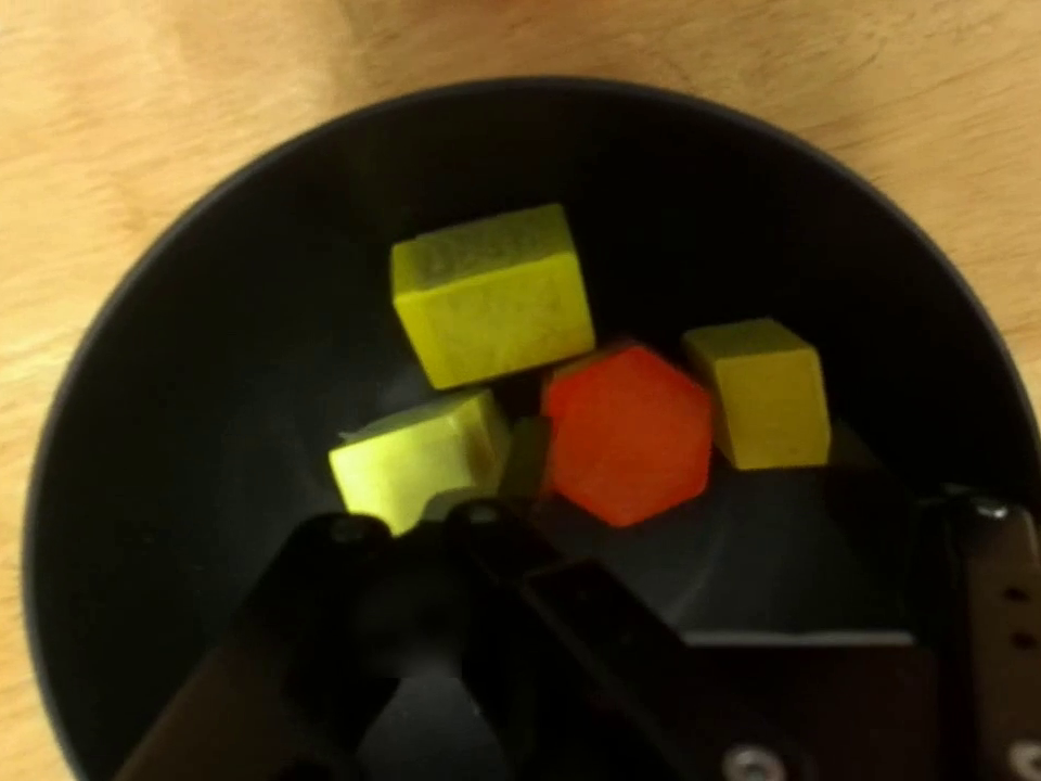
Q1. Sharing only one half of the picture, left or right, which half would mostly show the black bowl near [241, 361]?
A1. left

Q2. Hit the pale yellow block near [753, 359] from its right side, as seen in the image: would it move toward the picture's middle?
A2. yes

Q3. Which edge of the photo, left or right, is the black bowl near [241, 361] nearer to?
A3. left

